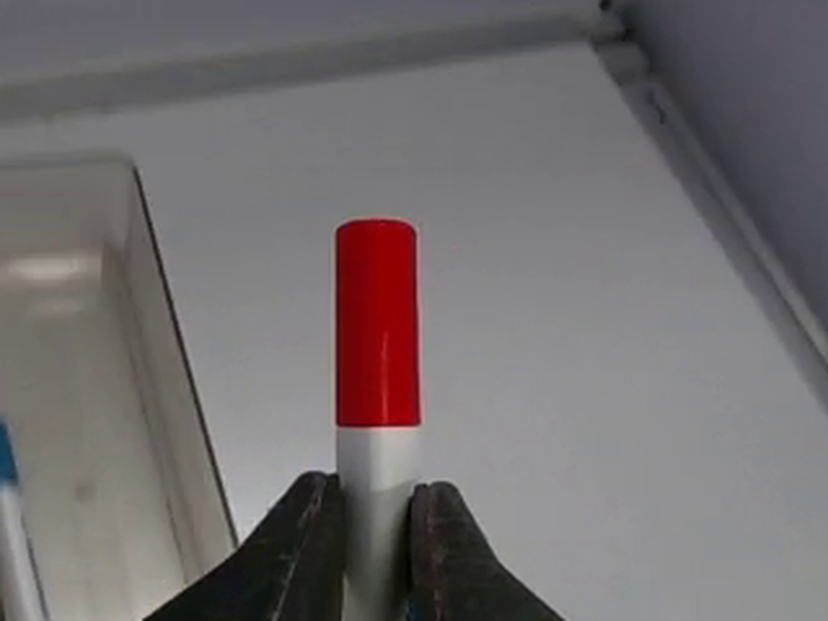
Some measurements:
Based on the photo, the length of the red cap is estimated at 31 millimetres.
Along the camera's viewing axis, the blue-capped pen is 363 millimetres out.
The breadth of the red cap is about 12 millimetres.
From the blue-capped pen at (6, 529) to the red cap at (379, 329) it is 265 millimetres.
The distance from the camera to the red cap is 148 millimetres.
